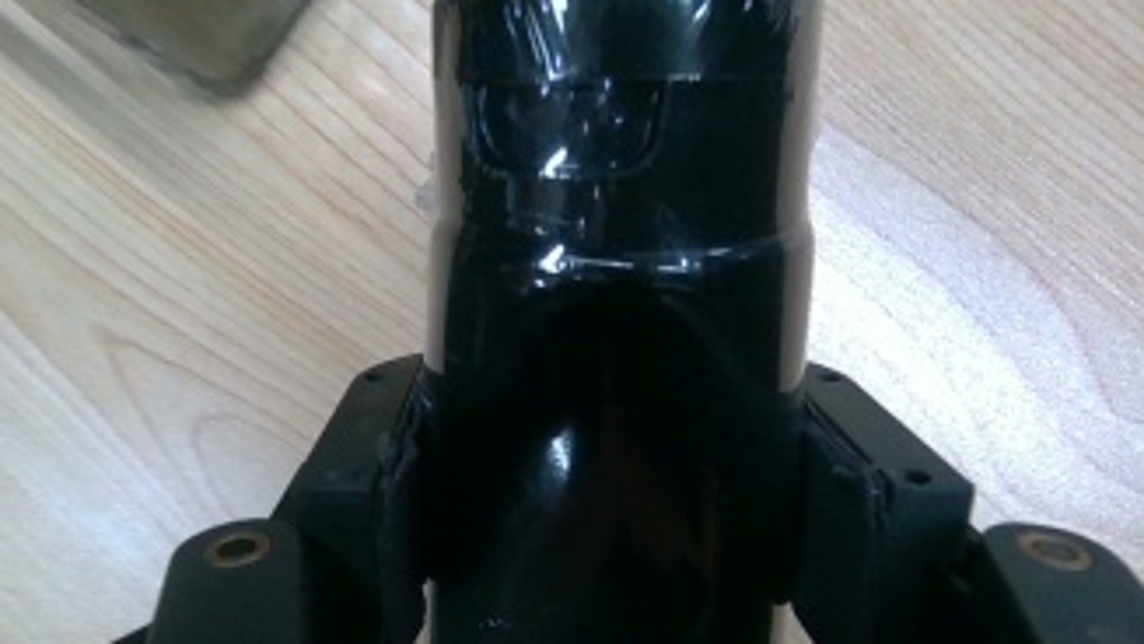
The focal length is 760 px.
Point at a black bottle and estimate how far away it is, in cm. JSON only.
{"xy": [627, 82], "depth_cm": 6.2}
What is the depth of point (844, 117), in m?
0.154
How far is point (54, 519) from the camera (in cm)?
17.3
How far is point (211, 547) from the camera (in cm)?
6.7
